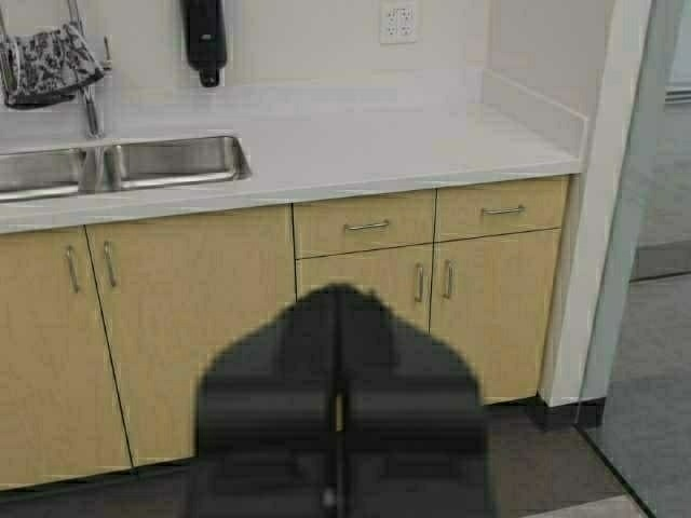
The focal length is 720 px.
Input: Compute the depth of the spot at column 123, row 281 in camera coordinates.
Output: Looks like 1.53 meters.
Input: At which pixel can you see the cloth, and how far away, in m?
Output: column 49, row 63, 1.65 meters
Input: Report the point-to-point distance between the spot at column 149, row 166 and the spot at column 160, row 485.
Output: Roughly 0.81 meters.
